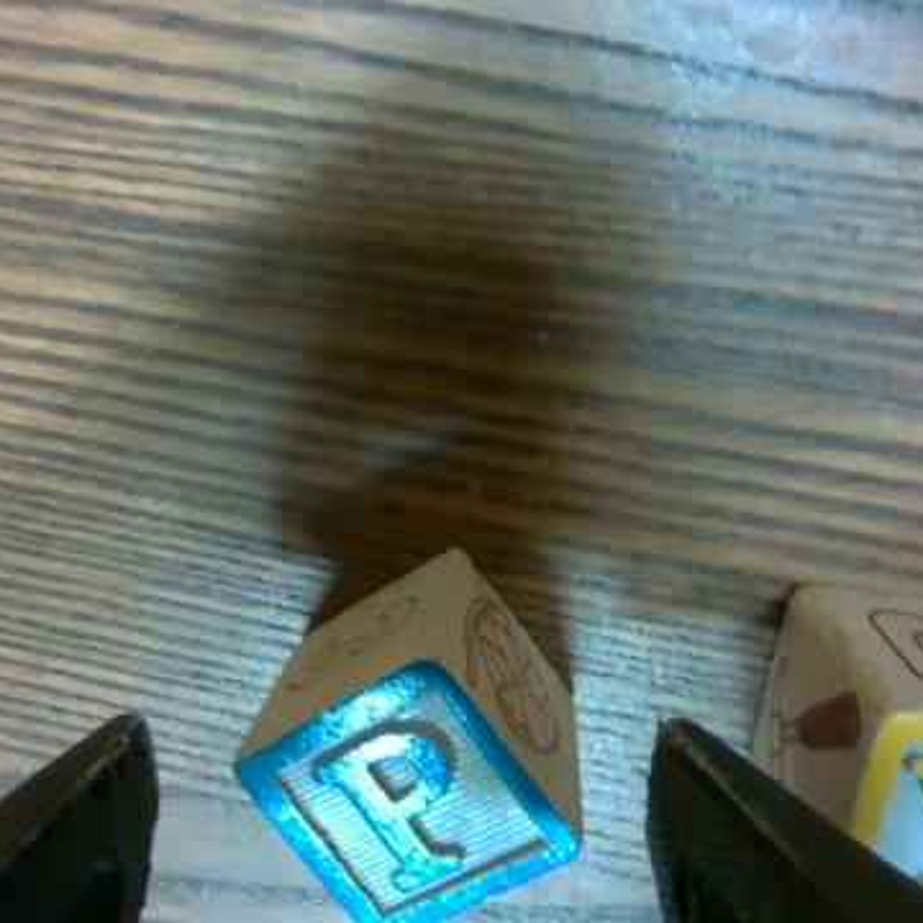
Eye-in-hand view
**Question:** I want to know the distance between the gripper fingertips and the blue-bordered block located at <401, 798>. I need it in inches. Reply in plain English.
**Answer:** The gap between the jaw tips and the blue-bordered block located at <401, 798> is about 0.3in.

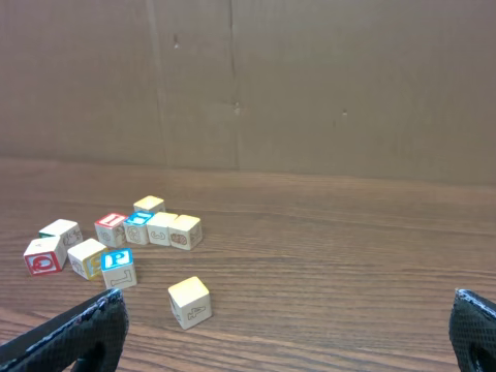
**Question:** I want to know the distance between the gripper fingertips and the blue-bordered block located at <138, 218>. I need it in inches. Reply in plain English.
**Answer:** The gap between the jaw tips and the blue-bordered block located at <138, 218> is about 15.1in.

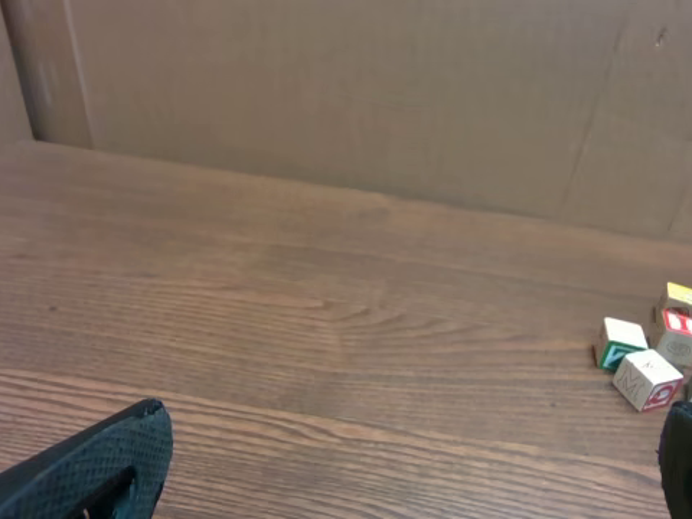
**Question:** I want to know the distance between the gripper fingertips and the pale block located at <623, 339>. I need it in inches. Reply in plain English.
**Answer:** The gap between the jaw tips and the pale block located at <623, 339> is about 12.5in.

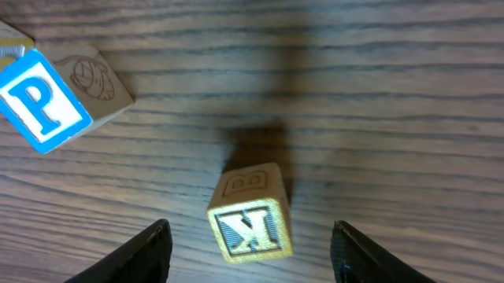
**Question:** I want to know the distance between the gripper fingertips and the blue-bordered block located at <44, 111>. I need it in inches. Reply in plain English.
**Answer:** The gap between the jaw tips and the blue-bordered block located at <44, 111> is about 3.4in.

